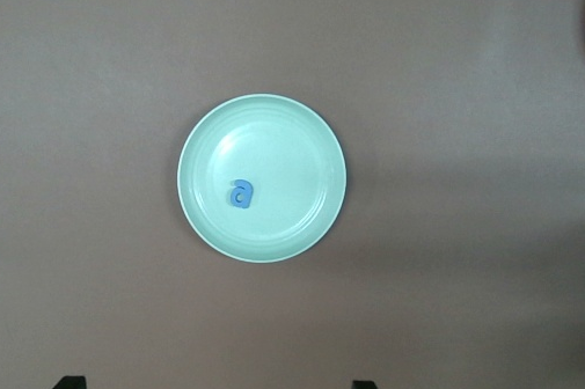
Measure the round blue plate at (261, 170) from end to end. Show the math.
True span ≈ 20.0 cm
Opposite edges: (202, 237), (321, 118)
Span in pixels = √((321 − 202)² + (237 − 118)²) = 168 px
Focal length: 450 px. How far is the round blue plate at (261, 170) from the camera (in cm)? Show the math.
Distance from the camera = focal length × true span ÷ span in pixels = 450 × 20.0 ÷ 168 = 53.6 cm
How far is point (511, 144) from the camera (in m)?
0.549
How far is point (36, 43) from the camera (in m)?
0.522
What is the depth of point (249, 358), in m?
0.612
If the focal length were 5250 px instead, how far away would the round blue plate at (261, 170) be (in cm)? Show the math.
Distance from the camera = focal length × true span ÷ span in pixels = 5250 × 20.0 ÷ 168 = 625.0 cm
